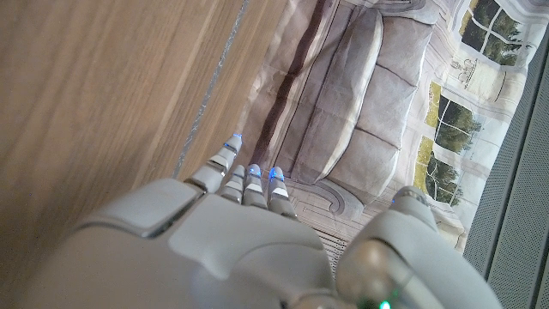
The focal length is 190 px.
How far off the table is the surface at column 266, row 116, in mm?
73 mm

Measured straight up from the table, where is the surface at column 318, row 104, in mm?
194 mm

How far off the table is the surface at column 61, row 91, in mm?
0 mm

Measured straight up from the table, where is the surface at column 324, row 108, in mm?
214 mm

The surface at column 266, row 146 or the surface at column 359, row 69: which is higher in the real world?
the surface at column 359, row 69

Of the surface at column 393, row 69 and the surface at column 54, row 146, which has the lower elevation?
the surface at column 54, row 146

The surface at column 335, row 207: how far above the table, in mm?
362 mm

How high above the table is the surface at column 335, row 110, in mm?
243 mm

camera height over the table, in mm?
128 mm

